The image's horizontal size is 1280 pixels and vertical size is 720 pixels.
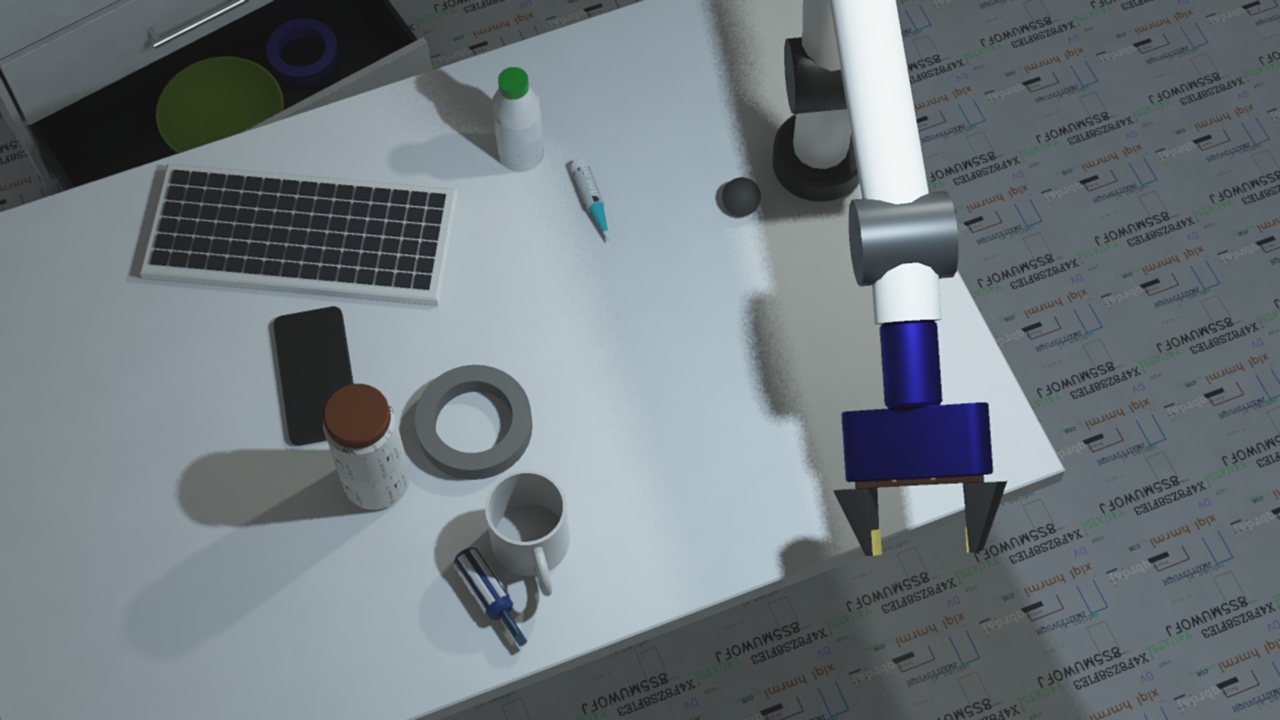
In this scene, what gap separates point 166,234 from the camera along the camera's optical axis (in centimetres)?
206.4

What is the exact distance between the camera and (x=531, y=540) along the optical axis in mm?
1925

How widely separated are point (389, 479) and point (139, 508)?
0.827 feet

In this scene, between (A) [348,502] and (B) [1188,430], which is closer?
(A) [348,502]

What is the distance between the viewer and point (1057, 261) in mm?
3100

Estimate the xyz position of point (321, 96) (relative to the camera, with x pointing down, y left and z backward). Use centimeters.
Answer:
(-39.2, 47.4, -305.4)

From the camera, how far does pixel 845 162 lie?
207.4 cm

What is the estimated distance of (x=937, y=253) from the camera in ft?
5.537

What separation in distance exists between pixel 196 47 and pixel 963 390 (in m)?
1.647

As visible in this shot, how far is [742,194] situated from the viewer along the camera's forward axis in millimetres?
2054

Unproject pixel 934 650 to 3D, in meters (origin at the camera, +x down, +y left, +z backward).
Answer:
(0.400, -0.406, -2.824)

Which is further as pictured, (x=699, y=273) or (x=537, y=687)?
(x=537, y=687)

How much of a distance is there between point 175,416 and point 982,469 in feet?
2.617

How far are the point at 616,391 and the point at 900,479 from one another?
38.8cm

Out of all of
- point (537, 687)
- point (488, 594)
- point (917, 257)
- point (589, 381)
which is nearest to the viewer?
point (917, 257)

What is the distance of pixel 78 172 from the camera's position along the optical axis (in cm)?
317.0

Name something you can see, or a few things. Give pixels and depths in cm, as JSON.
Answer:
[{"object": "phone", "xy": [311, 368], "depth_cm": 200.4}, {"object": "marker", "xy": [590, 193], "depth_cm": 207.9}]

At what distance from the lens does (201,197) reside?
2084 millimetres
